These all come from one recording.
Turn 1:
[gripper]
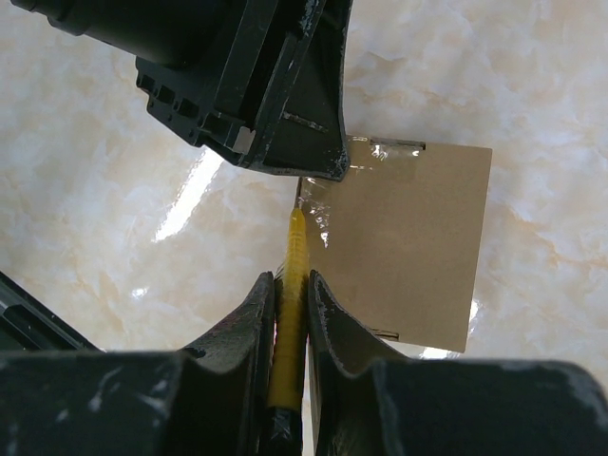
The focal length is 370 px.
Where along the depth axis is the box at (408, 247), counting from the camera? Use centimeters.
The camera is 20.2 centimeters from the box at (408, 247).
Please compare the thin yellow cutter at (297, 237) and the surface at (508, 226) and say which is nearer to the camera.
Closer: the thin yellow cutter at (297, 237)
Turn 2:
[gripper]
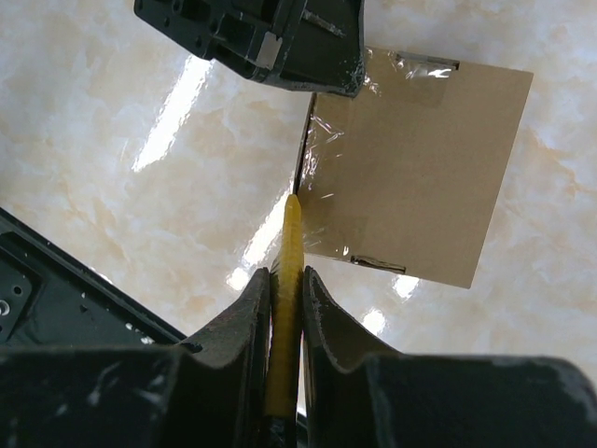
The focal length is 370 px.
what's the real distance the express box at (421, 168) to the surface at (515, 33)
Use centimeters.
Approximately 11.9 centimeters.
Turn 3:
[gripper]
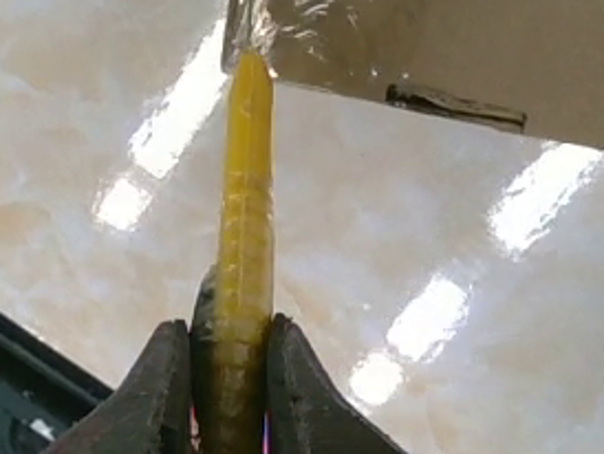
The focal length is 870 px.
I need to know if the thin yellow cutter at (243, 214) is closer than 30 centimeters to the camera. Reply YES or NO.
YES
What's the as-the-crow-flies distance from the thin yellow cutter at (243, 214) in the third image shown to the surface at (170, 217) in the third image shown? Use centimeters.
Somewhere around 12.8 centimeters.
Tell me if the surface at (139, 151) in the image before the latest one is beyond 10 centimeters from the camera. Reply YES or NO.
YES
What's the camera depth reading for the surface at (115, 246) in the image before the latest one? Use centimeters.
Estimated at 28.2 centimeters.
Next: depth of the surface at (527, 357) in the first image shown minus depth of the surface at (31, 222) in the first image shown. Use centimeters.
Around -5.8 centimeters, I think.
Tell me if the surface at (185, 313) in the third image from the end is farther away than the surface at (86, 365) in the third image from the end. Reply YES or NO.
YES
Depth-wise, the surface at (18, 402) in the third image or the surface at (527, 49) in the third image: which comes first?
The nearer one is the surface at (527, 49) in the third image.
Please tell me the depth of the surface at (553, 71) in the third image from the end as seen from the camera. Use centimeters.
Depth: 24.9 centimeters.
